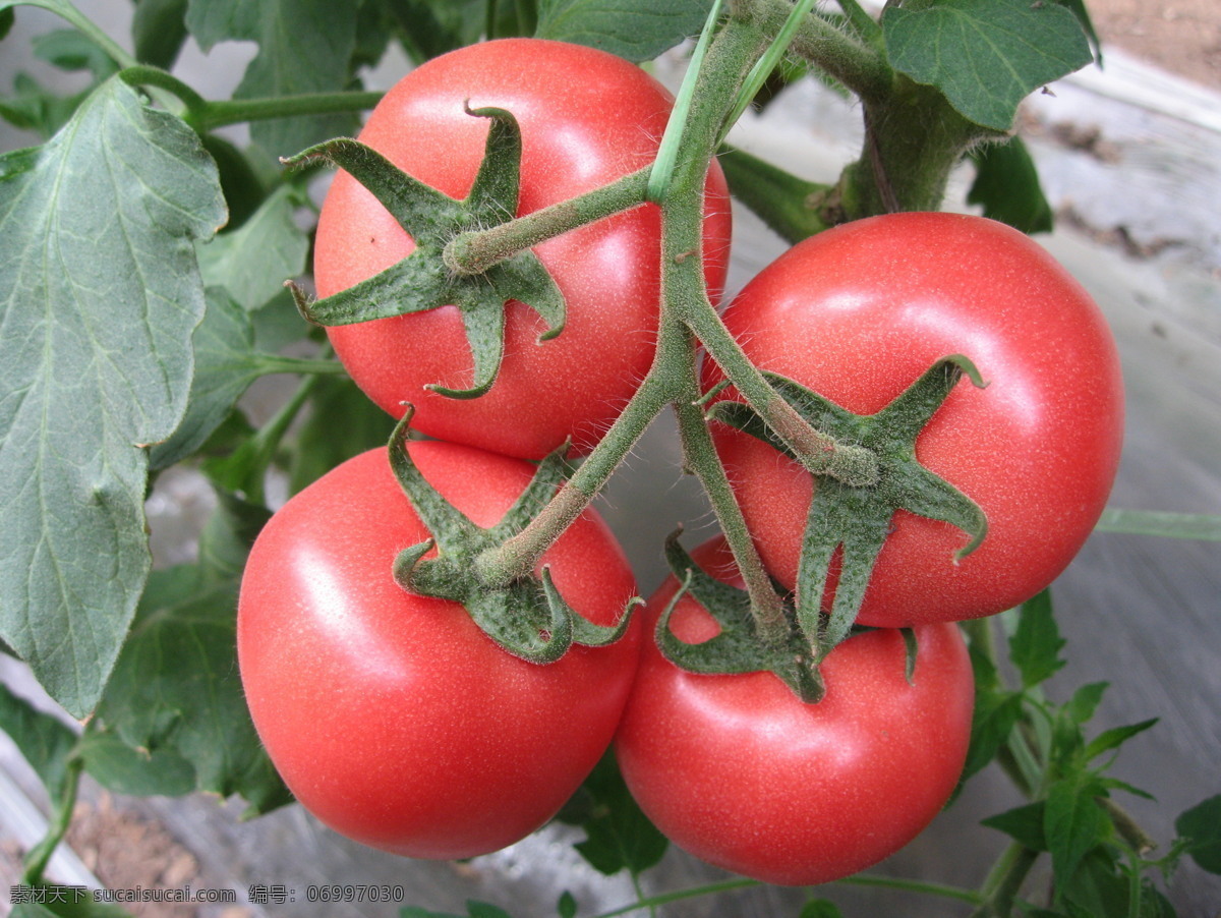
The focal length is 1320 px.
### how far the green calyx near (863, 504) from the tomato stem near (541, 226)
roughly 7.5 centimeters

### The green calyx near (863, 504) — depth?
Approximately 23.4 centimeters.

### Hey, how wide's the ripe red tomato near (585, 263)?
roughly 7.7 centimeters

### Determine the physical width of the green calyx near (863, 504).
5.3 centimeters

